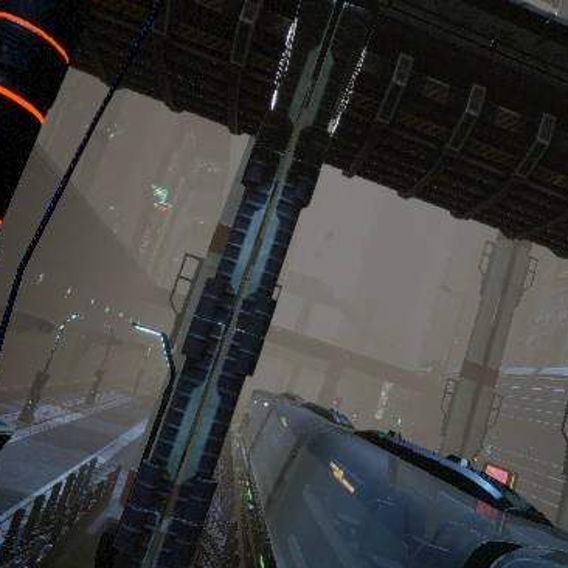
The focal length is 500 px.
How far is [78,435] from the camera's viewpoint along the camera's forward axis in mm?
24520

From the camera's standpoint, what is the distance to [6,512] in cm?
1305

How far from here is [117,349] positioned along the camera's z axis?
5499cm

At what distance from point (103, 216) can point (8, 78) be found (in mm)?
75344

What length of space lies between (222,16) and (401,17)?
2.89 meters

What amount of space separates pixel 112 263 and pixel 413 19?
42.0 meters

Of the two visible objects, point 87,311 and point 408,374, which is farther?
point 408,374

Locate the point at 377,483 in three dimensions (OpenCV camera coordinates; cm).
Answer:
(216, 457, 1090)

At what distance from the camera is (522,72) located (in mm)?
8525

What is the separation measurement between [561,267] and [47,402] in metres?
69.3

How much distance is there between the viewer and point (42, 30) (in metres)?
1.77

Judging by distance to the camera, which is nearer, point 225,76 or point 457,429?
point 225,76

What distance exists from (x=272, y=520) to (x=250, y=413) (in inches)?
675

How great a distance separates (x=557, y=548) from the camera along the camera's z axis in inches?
684

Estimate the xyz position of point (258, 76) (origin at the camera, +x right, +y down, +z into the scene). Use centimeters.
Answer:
(-41, -349, 882)

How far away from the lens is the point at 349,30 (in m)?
8.92

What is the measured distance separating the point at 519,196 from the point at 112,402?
36.6 meters

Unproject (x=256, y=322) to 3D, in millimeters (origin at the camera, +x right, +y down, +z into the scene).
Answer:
(-414, 638, 7884)

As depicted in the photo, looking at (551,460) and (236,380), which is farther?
(551,460)

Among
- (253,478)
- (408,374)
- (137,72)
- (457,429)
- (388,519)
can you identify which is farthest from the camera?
(408,374)

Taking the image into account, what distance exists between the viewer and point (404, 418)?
69.9m

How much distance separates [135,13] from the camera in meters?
8.49

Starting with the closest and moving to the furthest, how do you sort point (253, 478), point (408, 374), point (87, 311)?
1. point (253, 478)
2. point (87, 311)
3. point (408, 374)
